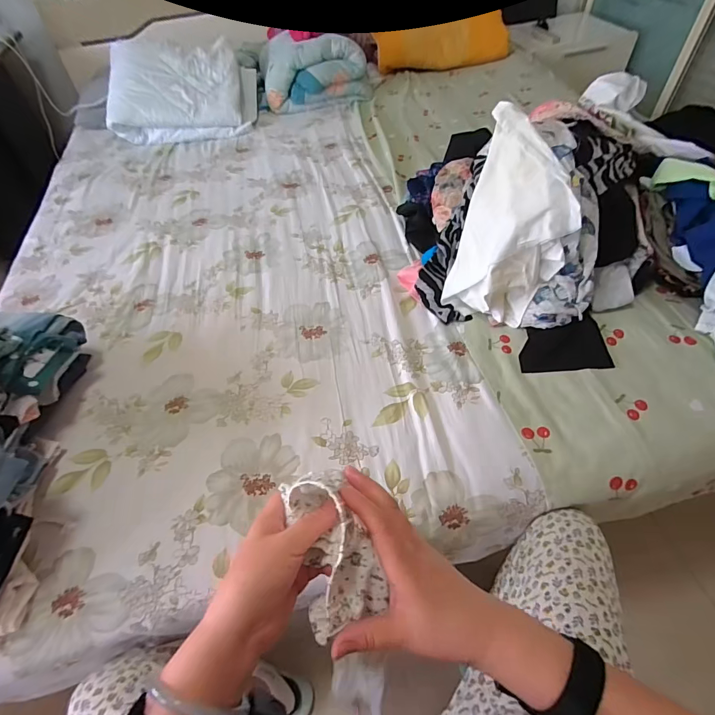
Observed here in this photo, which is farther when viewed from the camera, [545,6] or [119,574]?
[545,6]

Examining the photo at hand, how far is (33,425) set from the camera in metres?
0.68

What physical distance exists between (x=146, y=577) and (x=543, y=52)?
7.603 feet

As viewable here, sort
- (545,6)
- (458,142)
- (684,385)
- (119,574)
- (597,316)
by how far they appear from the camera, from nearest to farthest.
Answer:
(119,574)
(684,385)
(597,316)
(458,142)
(545,6)

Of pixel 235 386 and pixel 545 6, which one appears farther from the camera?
pixel 545 6

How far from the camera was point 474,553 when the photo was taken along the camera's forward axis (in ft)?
2.03

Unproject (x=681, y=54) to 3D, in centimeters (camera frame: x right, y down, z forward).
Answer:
(136.6, -127.7, 169.7)

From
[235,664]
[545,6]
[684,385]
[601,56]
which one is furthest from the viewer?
[545,6]

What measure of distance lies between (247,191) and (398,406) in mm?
847

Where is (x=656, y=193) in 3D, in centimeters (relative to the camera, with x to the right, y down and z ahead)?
(57.7, -31.7, 77.7)

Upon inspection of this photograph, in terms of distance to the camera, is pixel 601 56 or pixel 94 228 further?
pixel 601 56

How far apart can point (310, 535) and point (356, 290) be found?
2.027ft

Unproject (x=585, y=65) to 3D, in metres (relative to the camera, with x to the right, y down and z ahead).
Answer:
(1.003, -1.284, 1.771)

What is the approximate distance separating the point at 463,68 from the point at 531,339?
1471 millimetres

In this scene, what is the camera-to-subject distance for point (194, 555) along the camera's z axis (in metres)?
0.56

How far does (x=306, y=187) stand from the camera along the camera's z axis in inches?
45.64

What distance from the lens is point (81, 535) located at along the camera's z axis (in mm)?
569

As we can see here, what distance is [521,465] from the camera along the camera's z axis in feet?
1.99

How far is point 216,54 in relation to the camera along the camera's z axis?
143.6cm

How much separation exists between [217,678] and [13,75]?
6.922 ft

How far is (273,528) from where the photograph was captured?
0.33m

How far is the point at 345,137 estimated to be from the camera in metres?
1.30

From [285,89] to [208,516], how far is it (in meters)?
1.46
